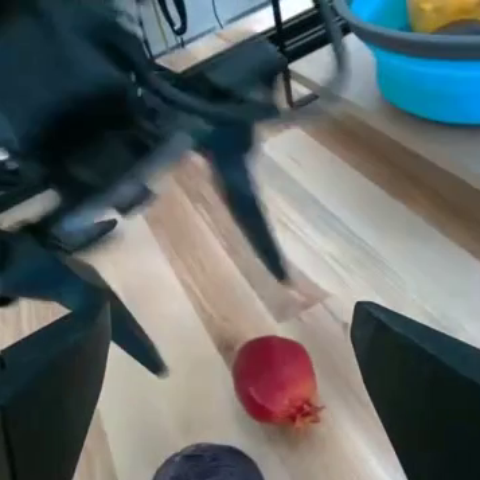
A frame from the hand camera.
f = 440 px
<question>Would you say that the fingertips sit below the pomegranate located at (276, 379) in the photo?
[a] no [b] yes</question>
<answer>a</answer>
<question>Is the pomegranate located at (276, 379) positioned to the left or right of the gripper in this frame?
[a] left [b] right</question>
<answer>b</answer>
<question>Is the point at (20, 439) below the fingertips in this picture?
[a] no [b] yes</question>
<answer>b</answer>
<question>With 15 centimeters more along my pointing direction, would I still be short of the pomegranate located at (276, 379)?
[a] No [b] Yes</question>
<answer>a</answer>
